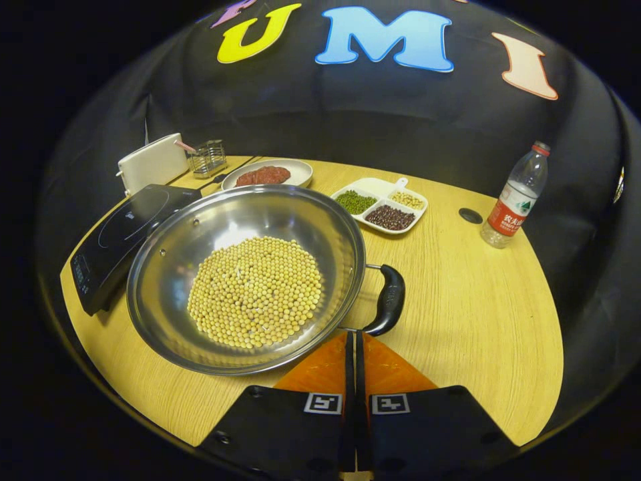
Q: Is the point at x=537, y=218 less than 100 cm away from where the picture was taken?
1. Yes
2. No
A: 1.
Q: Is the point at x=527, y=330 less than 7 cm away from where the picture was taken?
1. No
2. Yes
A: 1.
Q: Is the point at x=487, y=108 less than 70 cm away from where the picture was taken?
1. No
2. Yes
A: 2.
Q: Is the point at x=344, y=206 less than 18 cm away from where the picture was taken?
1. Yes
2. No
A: 2.
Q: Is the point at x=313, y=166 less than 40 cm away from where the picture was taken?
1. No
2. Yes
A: 1.
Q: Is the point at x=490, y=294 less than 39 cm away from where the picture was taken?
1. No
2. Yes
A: 2.
